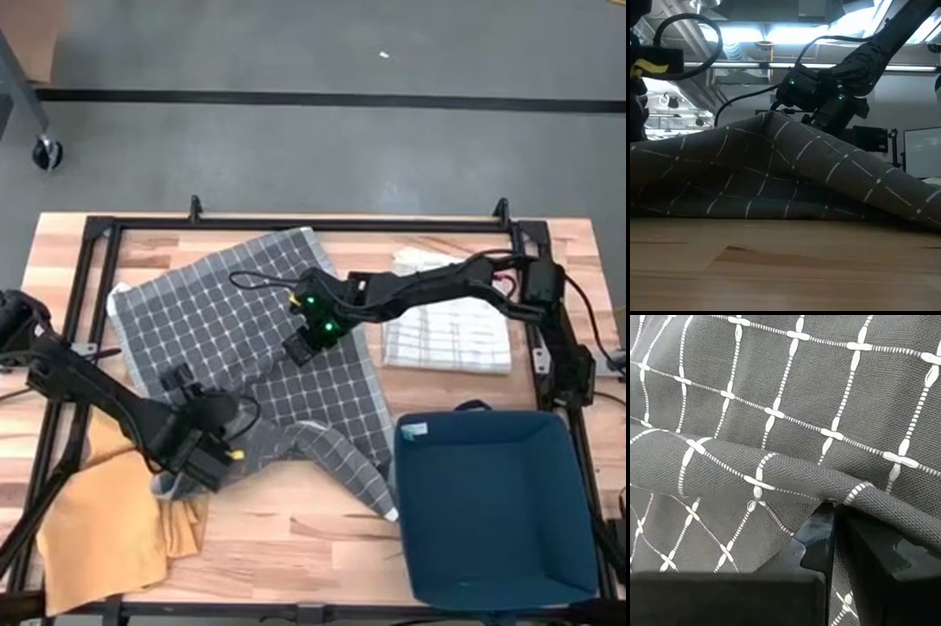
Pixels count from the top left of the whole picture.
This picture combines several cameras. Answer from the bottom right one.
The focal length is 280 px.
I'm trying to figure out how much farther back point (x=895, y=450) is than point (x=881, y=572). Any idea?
approximately 3.9 centimeters
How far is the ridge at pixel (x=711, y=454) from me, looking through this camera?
approximately 12.2 centimeters
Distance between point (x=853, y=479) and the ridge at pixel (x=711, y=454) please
approximately 6.2 centimeters
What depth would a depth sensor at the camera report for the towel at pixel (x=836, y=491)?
approximately 9.2 centimeters
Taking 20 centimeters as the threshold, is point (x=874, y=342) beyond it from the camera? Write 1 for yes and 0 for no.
0
